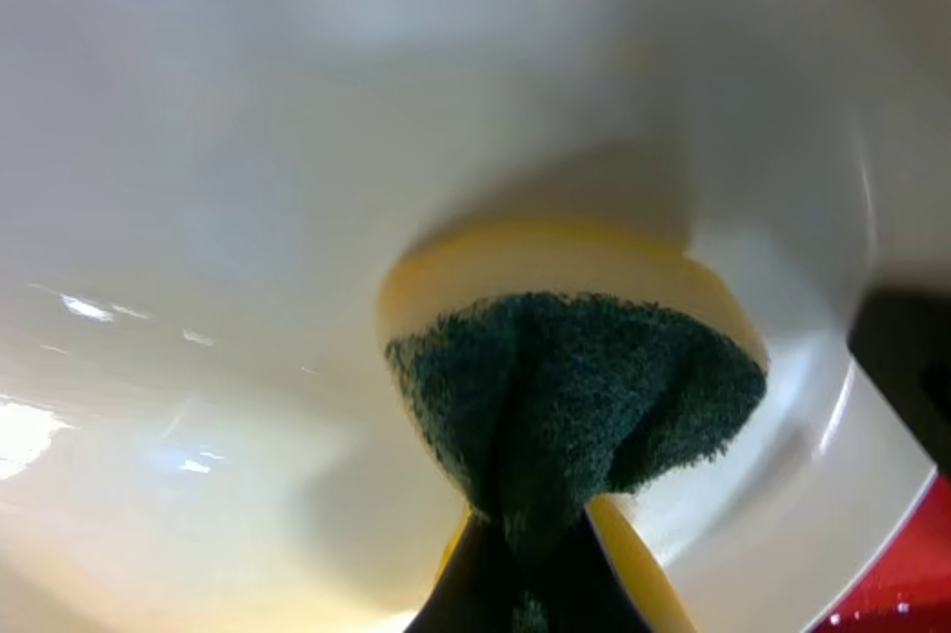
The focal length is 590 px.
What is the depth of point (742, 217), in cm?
10.1
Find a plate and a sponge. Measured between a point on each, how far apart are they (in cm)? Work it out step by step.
Plate: at (226, 135), depth ≈ 7.7 cm
Sponge: at (577, 359), depth ≈ 7.2 cm
Offset in the image plane ≈ 5.4 cm
Depth offset = 7.7 - 7.2 = 0.5 cm
Straight-line distance = √(offset in the image plane² + depth offset²) = √(5.4² + 0.5²) = 5.4 cm
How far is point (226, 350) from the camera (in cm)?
9.0
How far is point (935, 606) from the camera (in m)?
0.175
